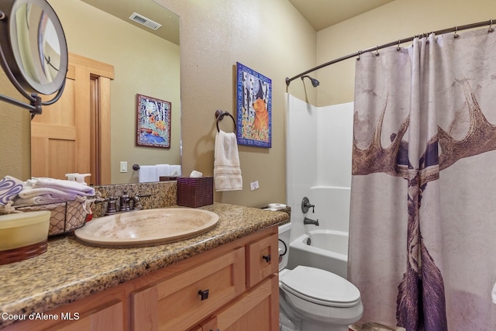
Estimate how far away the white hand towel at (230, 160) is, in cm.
135.4
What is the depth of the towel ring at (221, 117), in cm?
140.4
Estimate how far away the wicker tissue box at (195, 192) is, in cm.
111.9
